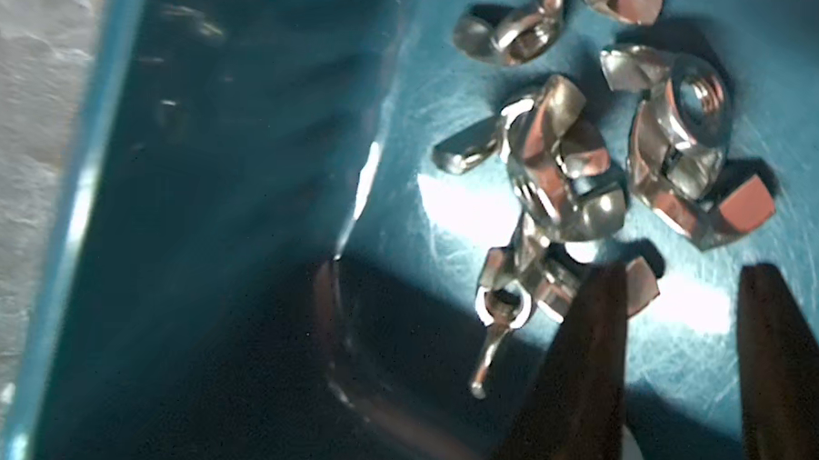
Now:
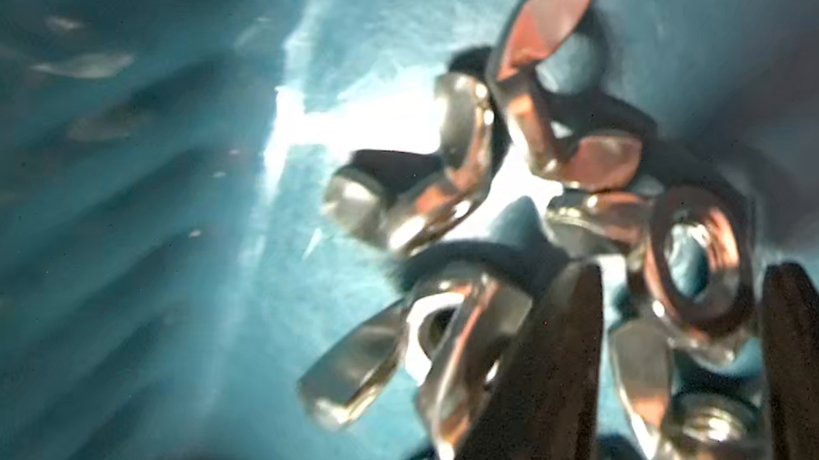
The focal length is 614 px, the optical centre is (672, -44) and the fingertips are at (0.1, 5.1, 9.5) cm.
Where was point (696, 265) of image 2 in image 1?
[698, 106]
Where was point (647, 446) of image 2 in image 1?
[667, 233]
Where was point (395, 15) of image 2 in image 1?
out of view
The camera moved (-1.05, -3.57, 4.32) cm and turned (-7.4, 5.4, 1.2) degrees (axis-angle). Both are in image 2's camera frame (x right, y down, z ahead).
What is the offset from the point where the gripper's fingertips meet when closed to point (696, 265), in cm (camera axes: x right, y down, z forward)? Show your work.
Same point in image 1: (698, 106)
Lens distortion: small
Corrected for the turn = (698, 106) rotated by (7.4, -5.4, -1.2) degrees = (642, 24)
Shift in y = 24 - 265 = -241 px
Pixels from centre = 24 - (-44) = 68 px
Depth = (focal length * move down - pixels from centre * move ahead) / shift = (614 * (-3.57) - 68 * 4.32) / (-241) = (-2191.98 - 293.76) / (-241) = -2485.74 / (-241) = 10.3 cm
Right of the camera ~ 0.4 cm
Down from the camera ~ 4.8 cm
Offset = (right, down, depth) - fingertips = (0.4, 4.8, 10.3) - (0.1, 5.1, 9.5) = (0.3, -0.3, 0.8) cm
Would the fingertips close on that exact spot? maybe
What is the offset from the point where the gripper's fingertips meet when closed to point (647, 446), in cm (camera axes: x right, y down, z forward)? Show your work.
Same point in image 1: (667, 233)
Lens distortion: small
Corrected for the turn = (667, 233) rotated by (7.4, -5.4, -1.2) degrees = (615, 144)
Shift in y = 144 - 446 = -302 px
Pixels from centre = 144 - (-44) = 188 px
Depth = (focal length * move down - pixels from centre * move ahead) / shift = (614 * (-3.57) - 188 * 4.32) / (-302) = (-2191.98 - 812.16) / (-302) = -3004.14 / (-302) = 9.9 cm
Right of the camera ~ -0.4 cm
Down from the camera ~ 7.4 cm
Offset = (right, down, depth) - fingertips = (-0.4, 7.4, 9.9) - (0.1, 5.1, 9.5) = (-0.5, 2.3, 0.4) cm
Would the fingertips close on that exact spot? no
